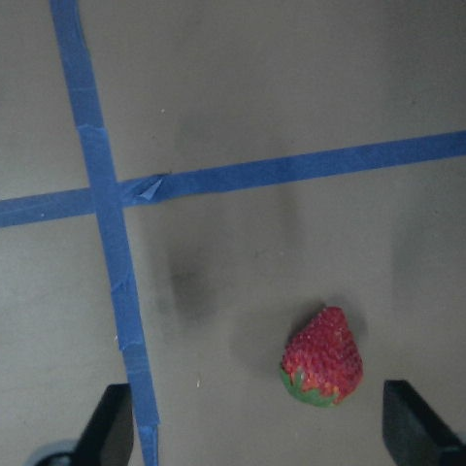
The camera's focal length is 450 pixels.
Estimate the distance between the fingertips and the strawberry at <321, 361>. roughly 3.0 cm
